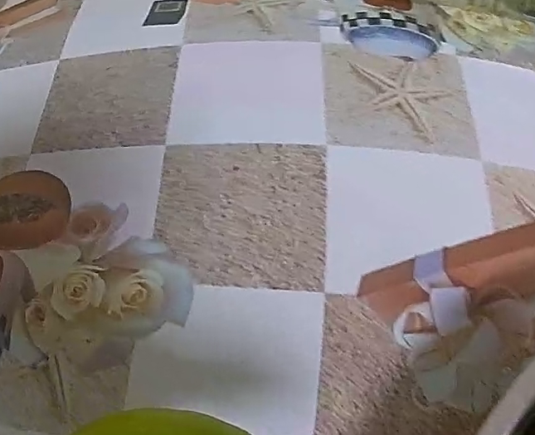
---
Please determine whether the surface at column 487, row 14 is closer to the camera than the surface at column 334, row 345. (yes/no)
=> No
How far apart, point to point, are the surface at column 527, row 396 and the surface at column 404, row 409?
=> 0.045 m
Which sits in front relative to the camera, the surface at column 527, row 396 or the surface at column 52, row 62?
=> The surface at column 527, row 396
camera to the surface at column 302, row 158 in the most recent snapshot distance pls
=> 0.201 m
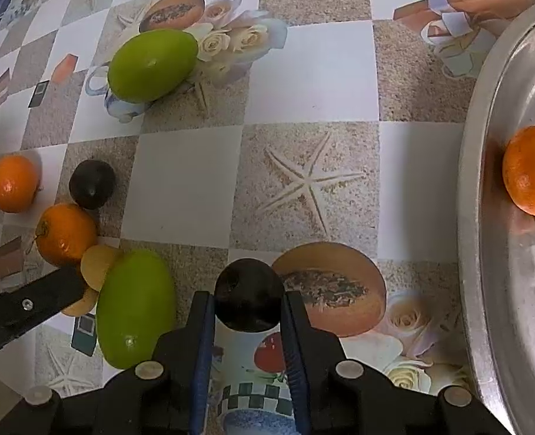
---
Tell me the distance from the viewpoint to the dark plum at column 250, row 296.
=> 0.119 m
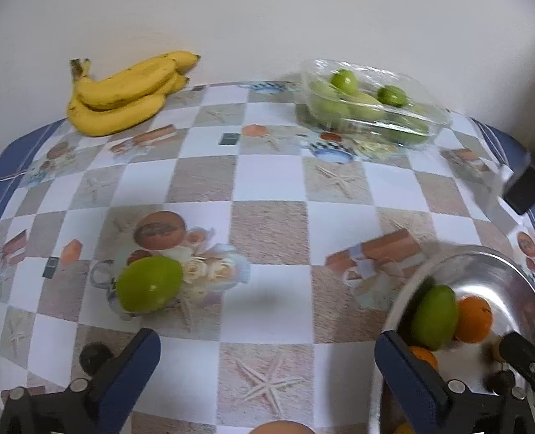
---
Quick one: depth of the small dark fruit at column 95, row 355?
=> 0.132 m
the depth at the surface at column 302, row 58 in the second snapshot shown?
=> 0.171 m
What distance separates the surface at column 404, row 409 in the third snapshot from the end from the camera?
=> 0.155 m
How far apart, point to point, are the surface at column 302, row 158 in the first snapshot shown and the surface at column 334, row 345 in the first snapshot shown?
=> 0.074 m
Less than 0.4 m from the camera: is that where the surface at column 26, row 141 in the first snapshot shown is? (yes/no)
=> Yes
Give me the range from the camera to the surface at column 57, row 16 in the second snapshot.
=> 0.264 m
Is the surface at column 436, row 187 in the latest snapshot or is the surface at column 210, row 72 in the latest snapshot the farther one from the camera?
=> The surface at column 210, row 72 in the latest snapshot
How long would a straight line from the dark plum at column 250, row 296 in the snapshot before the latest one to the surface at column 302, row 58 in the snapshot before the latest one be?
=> 0.121 m
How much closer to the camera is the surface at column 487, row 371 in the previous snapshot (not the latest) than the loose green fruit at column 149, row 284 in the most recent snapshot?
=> 0.064 m
